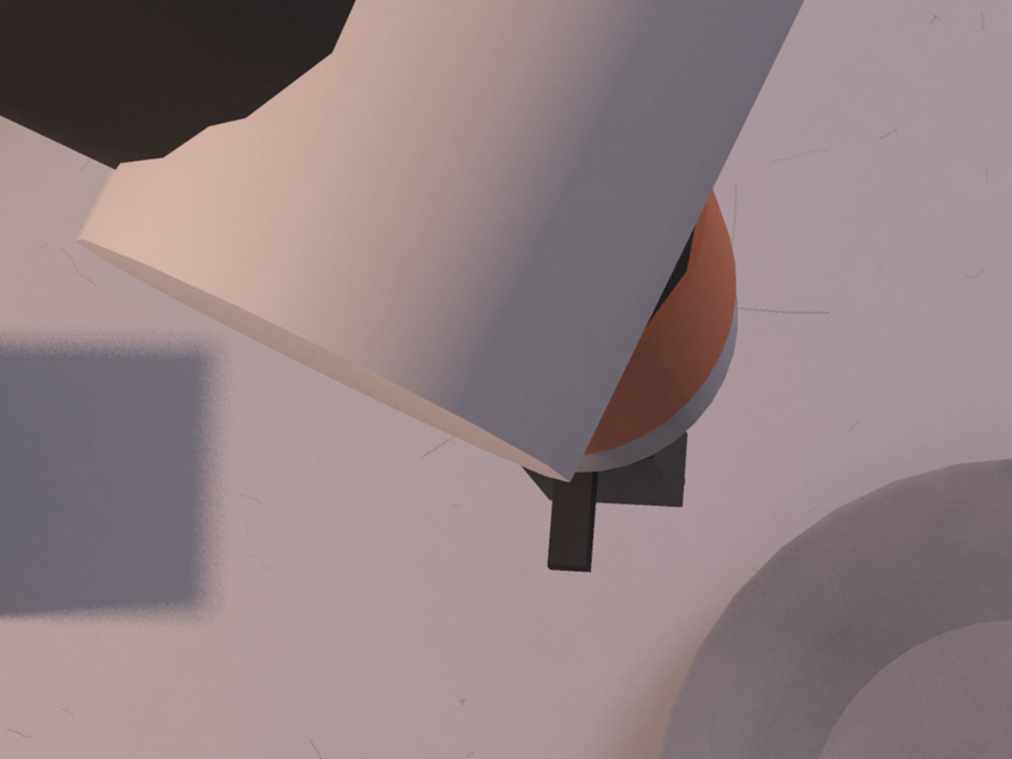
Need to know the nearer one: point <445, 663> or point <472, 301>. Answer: Point <472, 301>, it seems.
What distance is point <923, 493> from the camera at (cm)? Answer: Point <923, 493> sits about 97.3 centimetres away.
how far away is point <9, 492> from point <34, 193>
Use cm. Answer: The distance is about 9.2 centimetres.
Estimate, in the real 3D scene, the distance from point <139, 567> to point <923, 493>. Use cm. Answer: Estimated: 23.9 centimetres.
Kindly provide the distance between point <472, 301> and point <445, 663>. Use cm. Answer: Roughly 49.9 centimetres.
